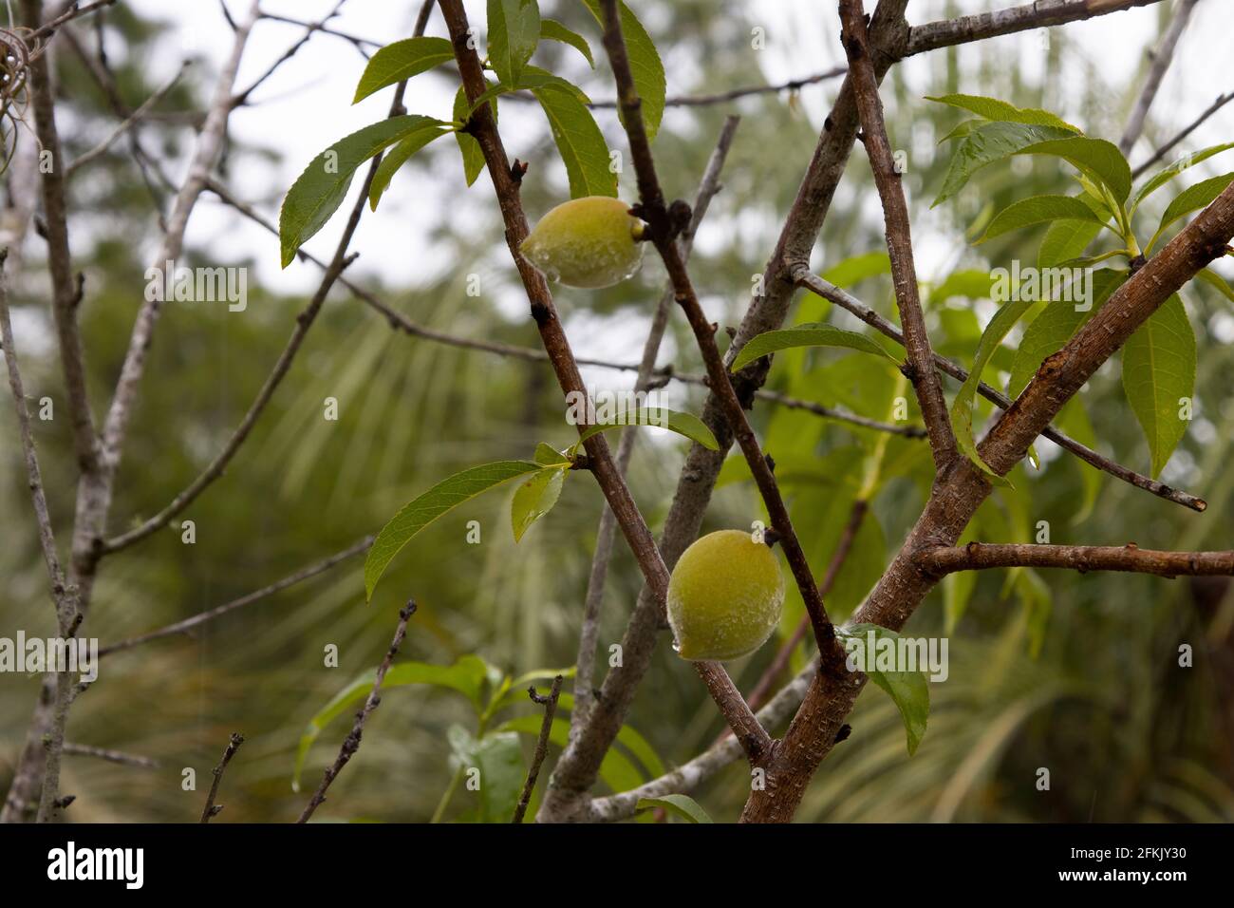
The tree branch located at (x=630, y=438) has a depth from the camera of 24.2 inches.
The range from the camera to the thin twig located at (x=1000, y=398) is 19.2 inches.
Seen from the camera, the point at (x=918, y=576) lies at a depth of 17.5 inches.
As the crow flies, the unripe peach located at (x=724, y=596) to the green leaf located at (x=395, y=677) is 9.8 inches.
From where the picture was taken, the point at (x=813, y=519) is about 29.7 inches away.
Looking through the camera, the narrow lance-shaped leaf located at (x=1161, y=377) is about 20.1 inches away.
